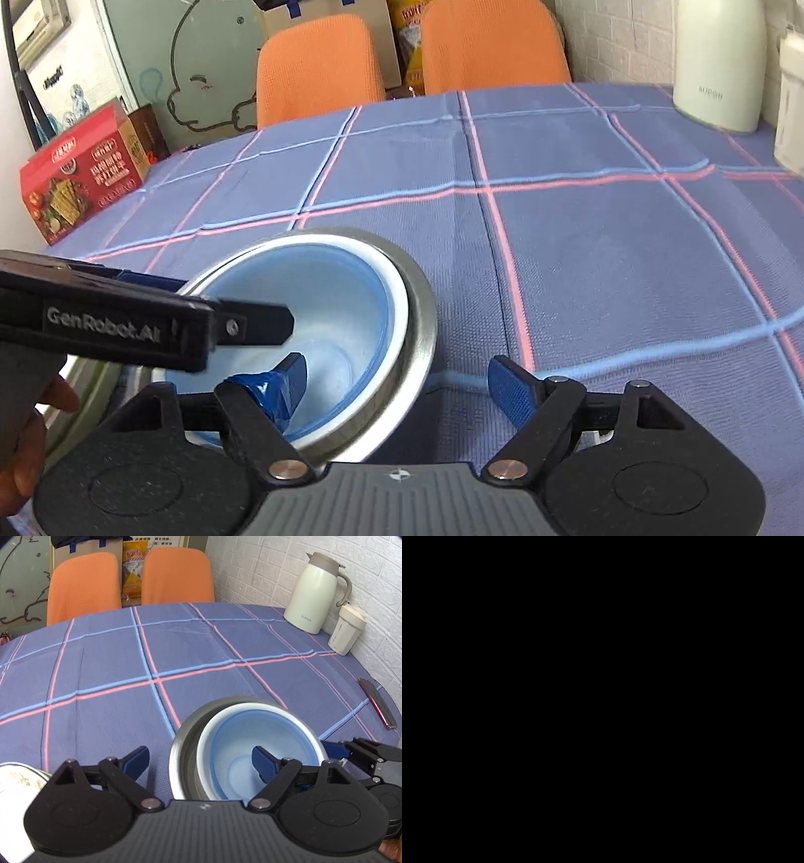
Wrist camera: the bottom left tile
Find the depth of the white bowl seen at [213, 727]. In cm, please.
Estimated at 14.8 cm.

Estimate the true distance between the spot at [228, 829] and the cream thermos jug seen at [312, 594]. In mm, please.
Somewhere around 583 mm.

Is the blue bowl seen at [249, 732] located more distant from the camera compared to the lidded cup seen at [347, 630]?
Nope

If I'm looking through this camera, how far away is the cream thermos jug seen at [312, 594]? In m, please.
The cream thermos jug seen at [312, 594] sits about 0.409 m away.

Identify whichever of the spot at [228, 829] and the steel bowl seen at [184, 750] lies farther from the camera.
The steel bowl seen at [184, 750] is further away.

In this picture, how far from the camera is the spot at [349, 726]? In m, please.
Its depth is about 0.248 m.

